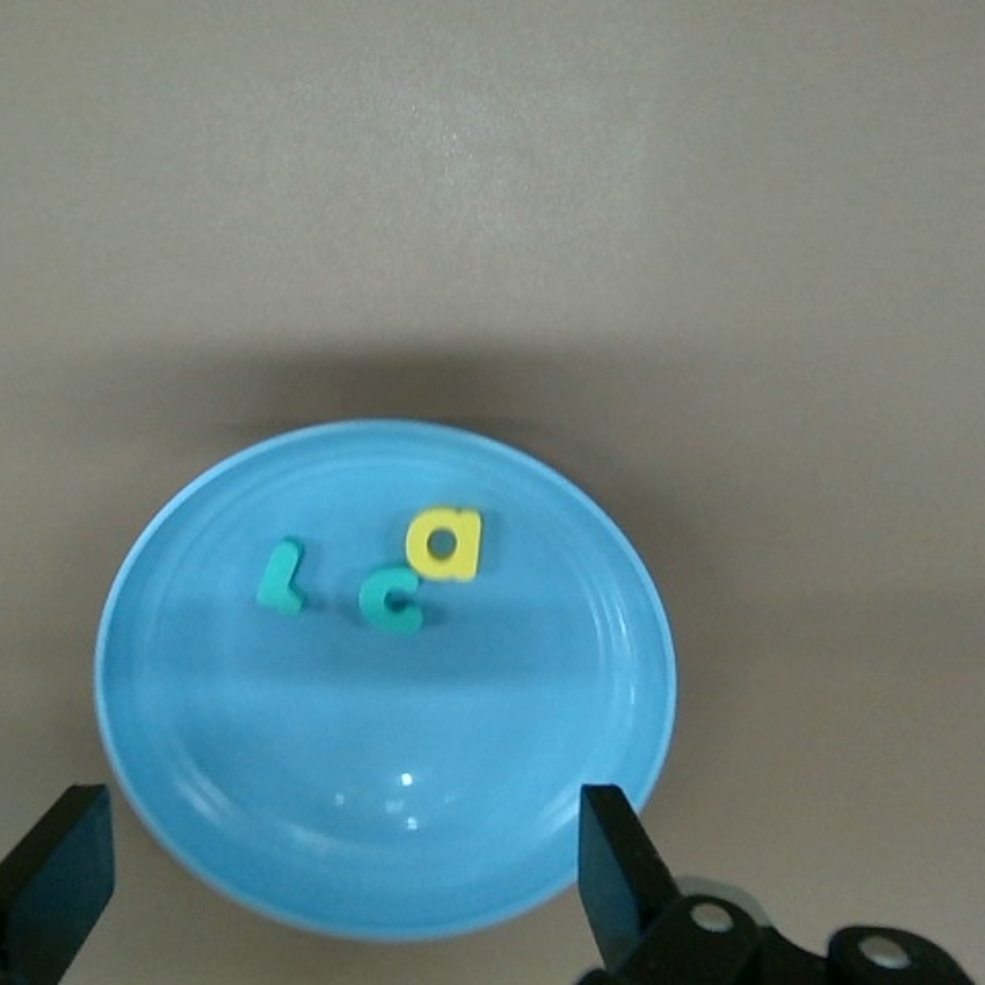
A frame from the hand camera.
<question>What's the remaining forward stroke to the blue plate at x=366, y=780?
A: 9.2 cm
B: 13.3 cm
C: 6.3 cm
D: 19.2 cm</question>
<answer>B: 13.3 cm</answer>
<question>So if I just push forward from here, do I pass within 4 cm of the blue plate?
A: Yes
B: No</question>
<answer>B: No</answer>
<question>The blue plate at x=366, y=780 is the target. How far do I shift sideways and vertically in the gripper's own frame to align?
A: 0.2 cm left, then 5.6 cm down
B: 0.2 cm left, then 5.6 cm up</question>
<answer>A: 0.2 cm left, then 5.6 cm down</answer>
